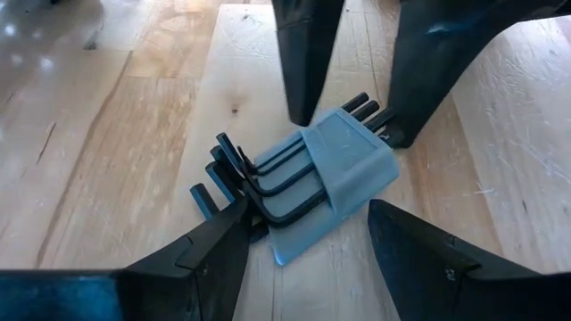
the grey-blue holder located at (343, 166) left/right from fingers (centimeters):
right by 1.0
